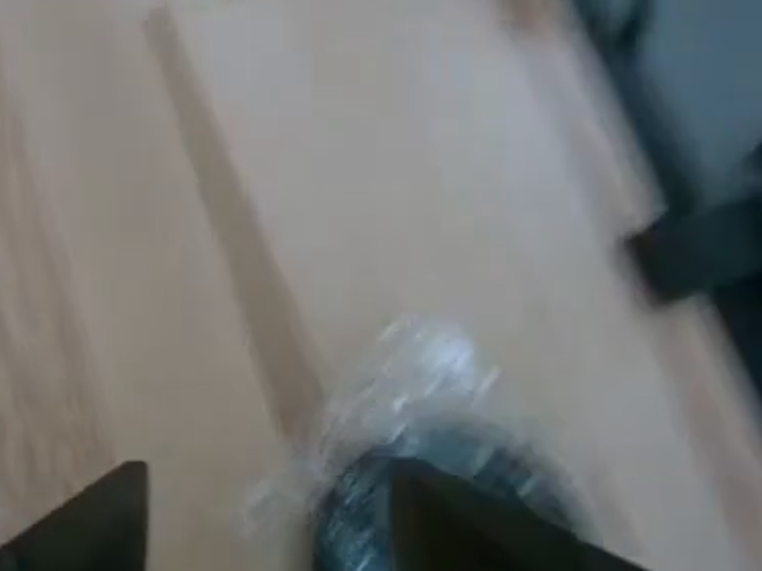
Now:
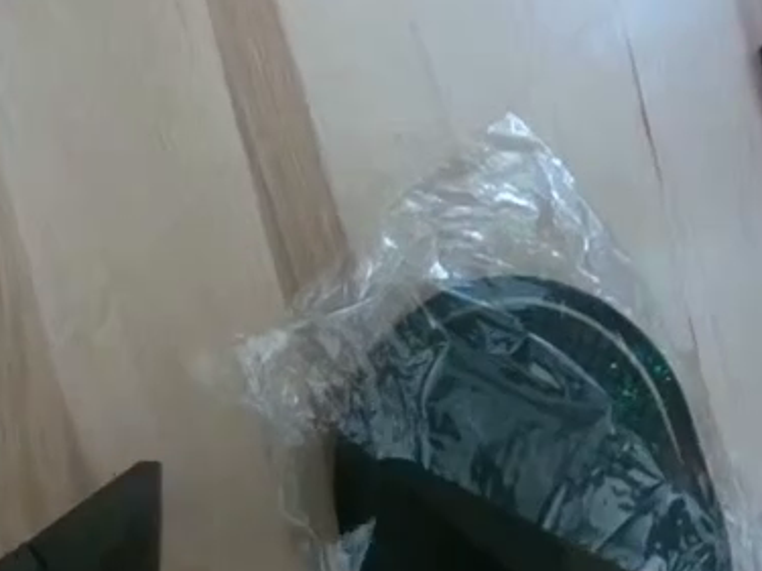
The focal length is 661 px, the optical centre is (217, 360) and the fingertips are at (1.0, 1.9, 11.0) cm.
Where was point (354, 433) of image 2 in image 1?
[330, 545]
